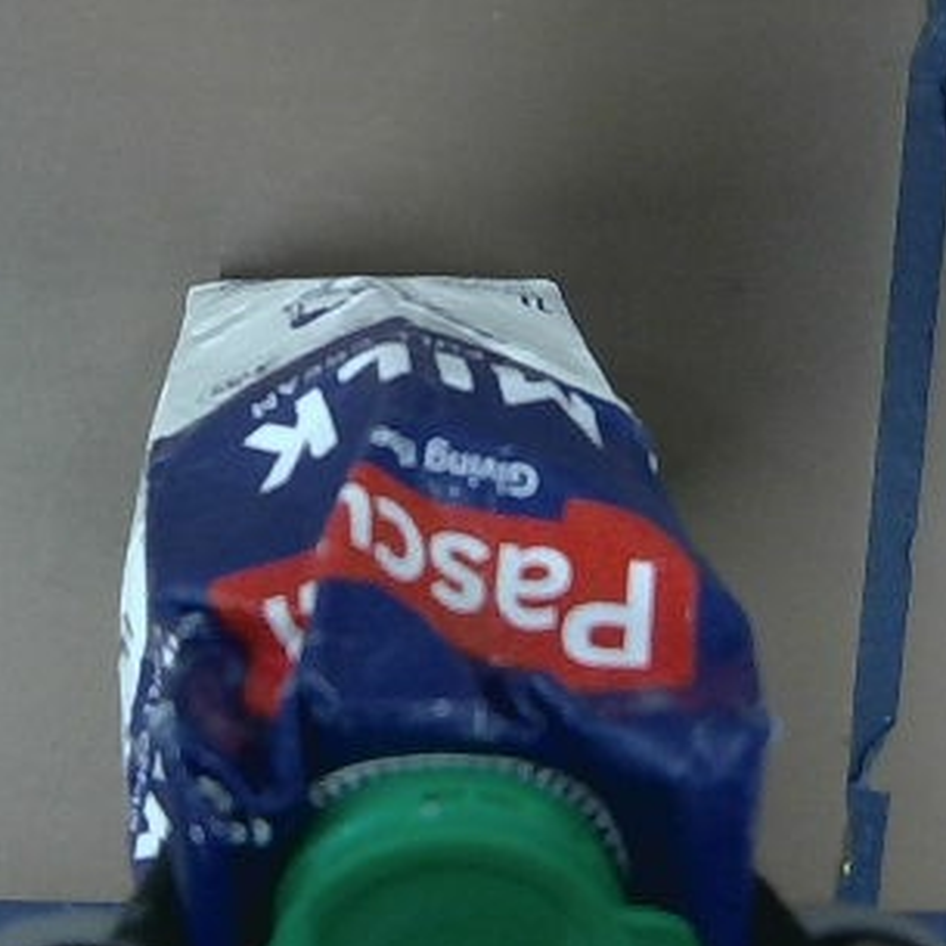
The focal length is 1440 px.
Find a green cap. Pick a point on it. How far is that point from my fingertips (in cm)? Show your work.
Where the fingertips would meet: at (432, 842), depth ≈ 16.0 cm
Green cap: at (454, 916), depth ≈ 10.9 cm
Forward = object depth − fingertip depth = 10.9 − 16.0 = -5.1 cm
Right of the fingertips ≈ -0.2 cm
Down from the fingertips ≈ -1.3 cm
Straight-line distance = √(forward² + right² + down²) = √((-5.1)² + (-0.2)² + (-1.3)²) = 5.3 cm
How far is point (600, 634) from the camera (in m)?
0.121
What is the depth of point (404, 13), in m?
0.283
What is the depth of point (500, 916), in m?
0.109
